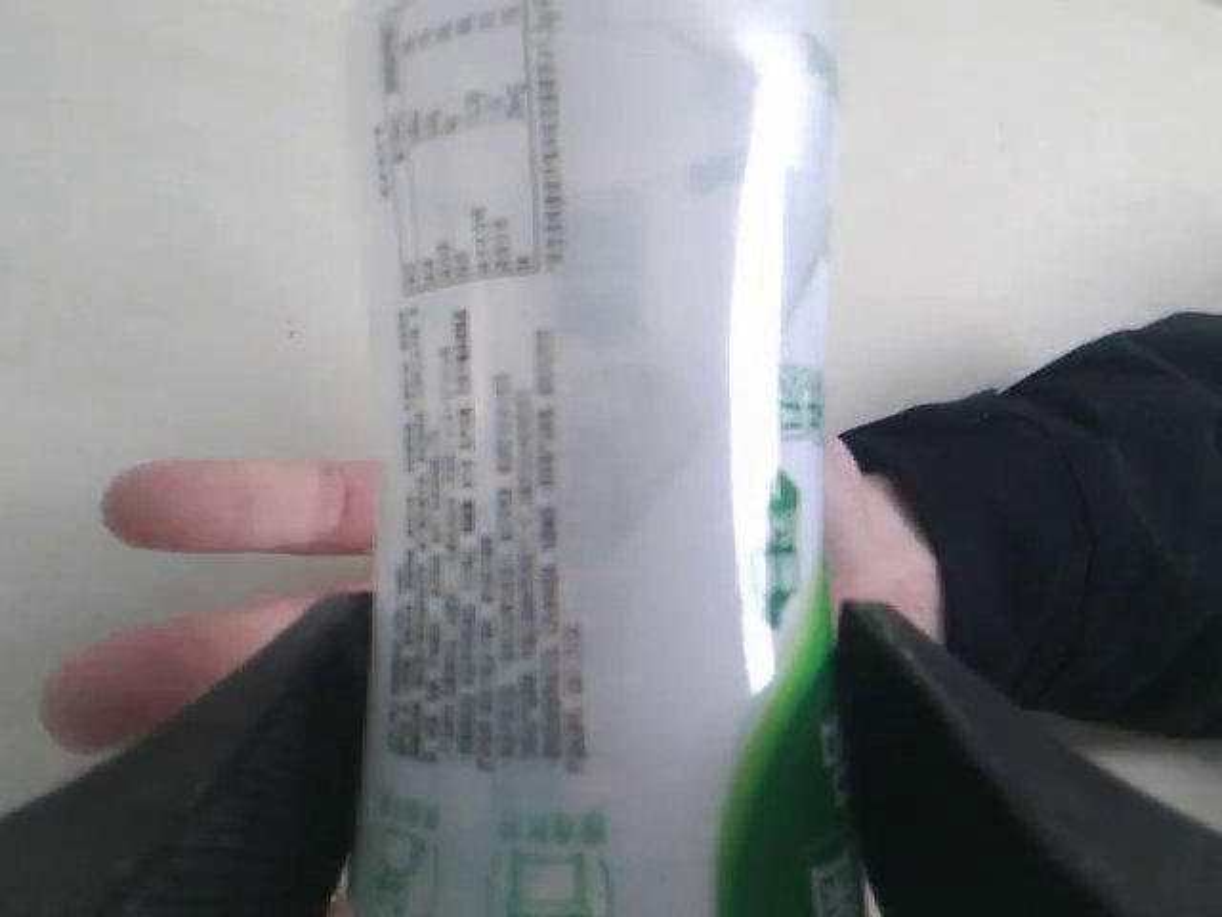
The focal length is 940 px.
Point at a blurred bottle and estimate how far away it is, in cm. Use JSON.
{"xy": [575, 480], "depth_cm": 10.3}
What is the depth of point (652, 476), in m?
0.103
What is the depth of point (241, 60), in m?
0.287
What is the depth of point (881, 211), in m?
0.383
